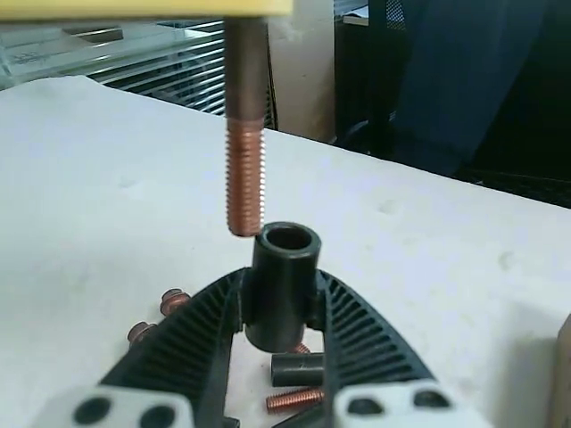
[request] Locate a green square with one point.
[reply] Not in view
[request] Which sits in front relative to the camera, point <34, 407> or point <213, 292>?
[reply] point <213, 292>
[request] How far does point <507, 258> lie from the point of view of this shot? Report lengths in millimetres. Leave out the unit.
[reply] 310
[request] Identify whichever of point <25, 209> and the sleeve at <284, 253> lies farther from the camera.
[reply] point <25, 209>
